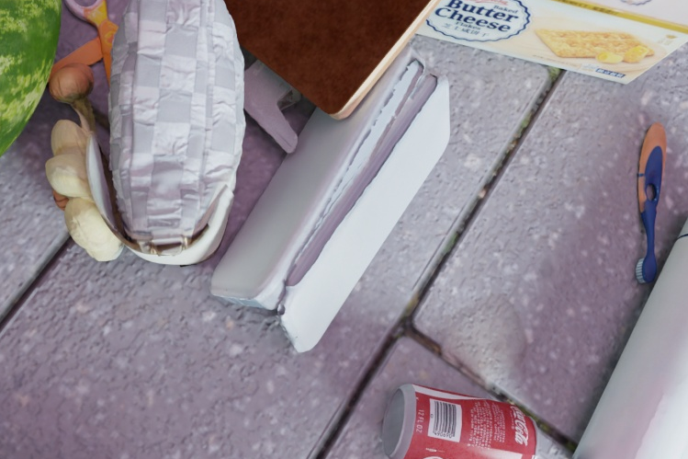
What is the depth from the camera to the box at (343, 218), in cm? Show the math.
Opposite edges: (422, 62), (259, 308)
Real span across the view ≈ 20.0 cm
Span in pixels = √((422 - 259)² + (308 - 62)²) = 295 px
Focal length ≈ 840 px
Distance = focal length × real span / span in pixels = 840 × 20.0 / 295 = 56.9 cm
